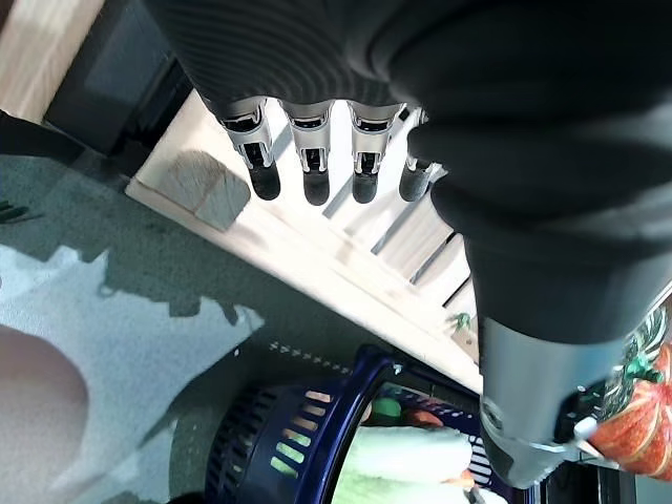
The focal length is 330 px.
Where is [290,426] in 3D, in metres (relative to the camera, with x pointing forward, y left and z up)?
(0.389, 0.062, -0.184)

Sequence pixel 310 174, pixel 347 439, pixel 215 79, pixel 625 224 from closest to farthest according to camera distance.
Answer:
pixel 625 224 → pixel 215 79 → pixel 310 174 → pixel 347 439

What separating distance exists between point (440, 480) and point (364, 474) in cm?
11.2

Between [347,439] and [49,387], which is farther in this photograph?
[49,387]

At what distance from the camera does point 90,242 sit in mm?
524

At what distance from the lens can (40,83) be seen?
0.545 feet

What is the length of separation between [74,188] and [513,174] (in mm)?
649

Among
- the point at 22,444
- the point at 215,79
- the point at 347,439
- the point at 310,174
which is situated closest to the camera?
the point at 215,79

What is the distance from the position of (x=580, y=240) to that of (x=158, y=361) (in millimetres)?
651

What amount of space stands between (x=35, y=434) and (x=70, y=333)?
14.6 cm

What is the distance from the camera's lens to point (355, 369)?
367 mm

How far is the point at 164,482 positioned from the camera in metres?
0.57

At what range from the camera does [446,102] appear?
61 millimetres

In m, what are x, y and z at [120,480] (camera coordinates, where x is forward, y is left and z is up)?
(0.527, 0.358, -0.336)

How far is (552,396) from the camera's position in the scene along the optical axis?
104mm

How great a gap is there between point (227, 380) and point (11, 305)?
347 mm

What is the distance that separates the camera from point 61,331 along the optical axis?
494 mm

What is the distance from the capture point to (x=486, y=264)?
0.08 metres

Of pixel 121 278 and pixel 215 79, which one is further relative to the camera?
pixel 121 278

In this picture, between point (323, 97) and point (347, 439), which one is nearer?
point (323, 97)

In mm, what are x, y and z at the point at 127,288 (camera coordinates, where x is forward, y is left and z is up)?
(553, 362, -28)

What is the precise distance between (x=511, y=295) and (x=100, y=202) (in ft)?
2.10

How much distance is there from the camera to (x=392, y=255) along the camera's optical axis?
38.9 centimetres
